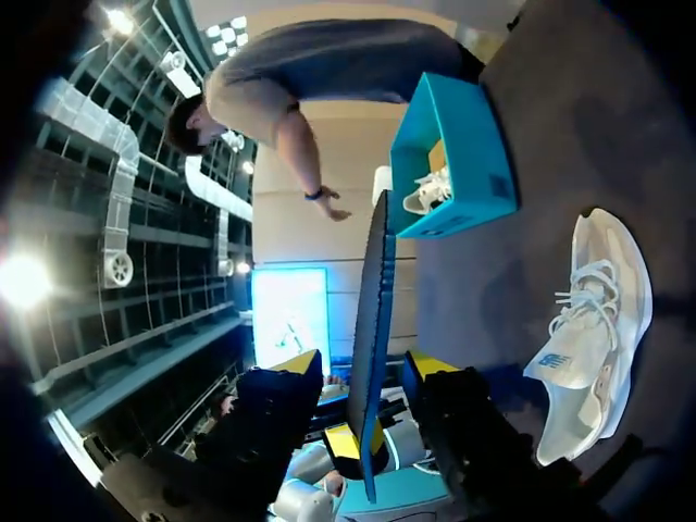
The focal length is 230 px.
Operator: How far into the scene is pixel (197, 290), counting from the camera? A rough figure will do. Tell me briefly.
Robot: Depth: 15 feet.
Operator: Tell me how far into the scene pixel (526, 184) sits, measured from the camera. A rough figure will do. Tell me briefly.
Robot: It's about 1 foot away.
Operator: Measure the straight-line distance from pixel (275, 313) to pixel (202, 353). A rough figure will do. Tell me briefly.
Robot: Best guess: 15 feet.
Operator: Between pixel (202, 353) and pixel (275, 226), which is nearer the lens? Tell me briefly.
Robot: Pixel (275, 226).
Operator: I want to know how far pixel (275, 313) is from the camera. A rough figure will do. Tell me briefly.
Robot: Roughly 6 feet.
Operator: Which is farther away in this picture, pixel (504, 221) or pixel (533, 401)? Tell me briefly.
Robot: My answer is pixel (504, 221).
